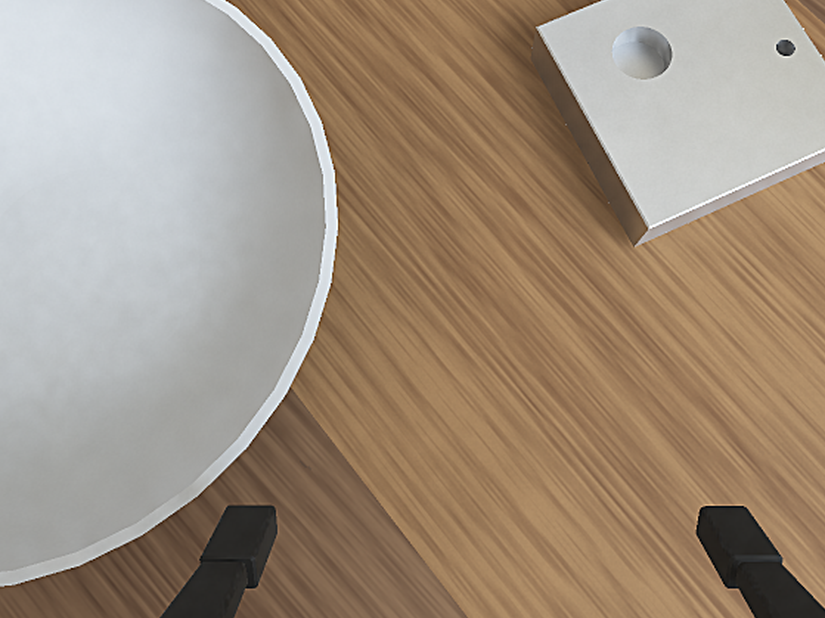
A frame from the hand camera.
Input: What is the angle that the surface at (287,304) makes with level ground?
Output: 46 deg
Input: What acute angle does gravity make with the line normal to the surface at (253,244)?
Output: 29 deg
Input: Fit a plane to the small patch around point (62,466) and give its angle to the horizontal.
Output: 37 deg
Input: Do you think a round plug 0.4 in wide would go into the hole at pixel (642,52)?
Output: yes
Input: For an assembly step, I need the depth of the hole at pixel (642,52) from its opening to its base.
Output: 0.3 in
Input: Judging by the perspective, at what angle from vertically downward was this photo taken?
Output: 14 deg
